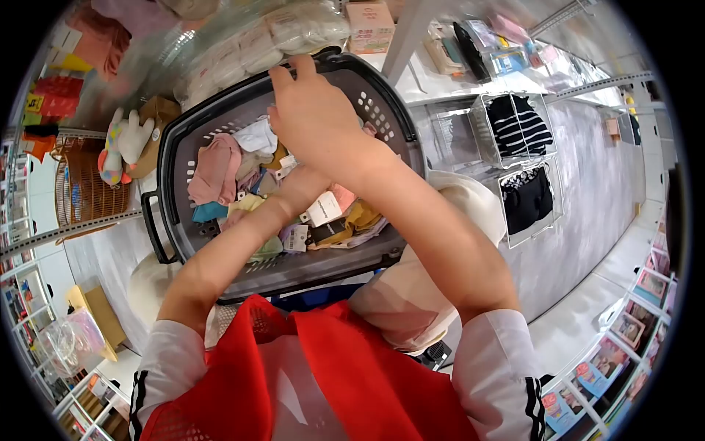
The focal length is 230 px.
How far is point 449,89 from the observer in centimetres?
53.3

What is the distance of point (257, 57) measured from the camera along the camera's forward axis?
342 millimetres

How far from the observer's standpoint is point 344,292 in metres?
0.511

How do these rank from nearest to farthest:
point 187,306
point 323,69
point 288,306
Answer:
point 187,306, point 323,69, point 288,306

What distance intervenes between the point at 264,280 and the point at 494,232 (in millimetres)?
369

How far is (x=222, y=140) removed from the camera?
15.40 inches

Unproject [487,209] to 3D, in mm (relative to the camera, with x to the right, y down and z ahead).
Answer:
(174, -13, 225)

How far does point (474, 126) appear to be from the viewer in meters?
0.626

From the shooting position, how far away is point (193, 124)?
0.323 m

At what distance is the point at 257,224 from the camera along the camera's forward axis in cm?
31.2

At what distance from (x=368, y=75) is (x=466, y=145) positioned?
1.749ft

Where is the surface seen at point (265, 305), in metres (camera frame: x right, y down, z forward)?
(-0.092, 0.107, 0.260)

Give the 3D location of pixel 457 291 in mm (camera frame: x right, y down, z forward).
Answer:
(112, 68, 186)

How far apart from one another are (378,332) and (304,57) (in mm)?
386

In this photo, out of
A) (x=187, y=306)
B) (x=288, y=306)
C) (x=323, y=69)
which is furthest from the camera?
(x=288, y=306)

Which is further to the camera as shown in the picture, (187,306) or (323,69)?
(323,69)

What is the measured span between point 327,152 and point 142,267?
42.1 cm

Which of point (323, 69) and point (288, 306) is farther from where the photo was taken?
point (288, 306)

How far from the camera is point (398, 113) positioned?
32.1 centimetres

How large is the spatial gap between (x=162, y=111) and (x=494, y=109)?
40.57 inches

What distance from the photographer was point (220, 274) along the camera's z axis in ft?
0.868

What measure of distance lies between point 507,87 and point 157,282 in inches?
42.18
